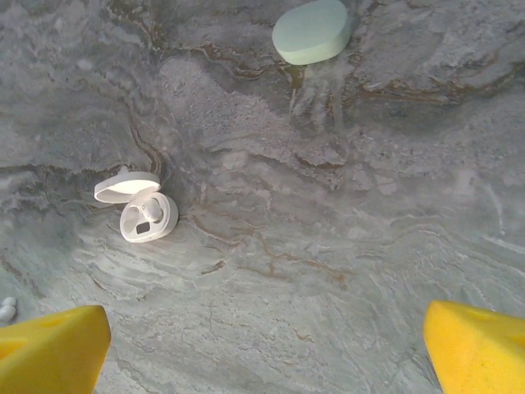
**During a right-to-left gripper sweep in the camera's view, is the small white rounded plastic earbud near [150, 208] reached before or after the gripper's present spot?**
after

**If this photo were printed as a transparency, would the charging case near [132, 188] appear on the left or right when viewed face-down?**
right

